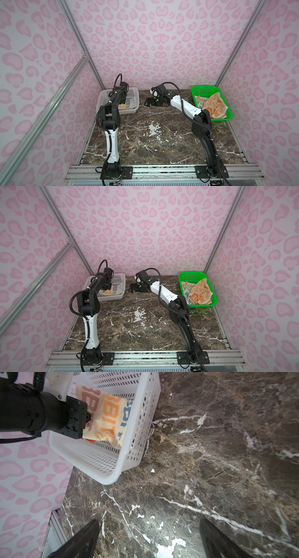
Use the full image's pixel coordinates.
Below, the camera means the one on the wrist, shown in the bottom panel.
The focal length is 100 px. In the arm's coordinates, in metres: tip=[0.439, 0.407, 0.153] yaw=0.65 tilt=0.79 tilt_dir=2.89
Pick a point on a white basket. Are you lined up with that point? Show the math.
White basket: pixel (113, 475)
Spot straight below the gripper: (183, 499)
Error right in the picture ≈ -0.084 m
Error up in the picture ≈ 0.044 m
Picture right, in the arm's axes = (cos(yaw), sin(yaw)) = (cos(0.65), sin(0.65)) = (0.796, 0.605)
Picture up, in the arm's axes = (-sin(yaw), cos(yaw)) = (-0.605, 0.796)
Move = error right * picture right + error up * picture up = -0.084 * (0.796, 0.605) + 0.044 * (-0.605, 0.796) = (-0.093, -0.016) m
New position = tip + move = (0.439, 0.407) + (-0.093, -0.016) = (0.346, 0.391) m
Length of the move = sqrt((-0.093)^2 + (-0.016)^2) = 0.094 m
Lined up (within 0.02 m)? 0.094 >= 0.02, so no
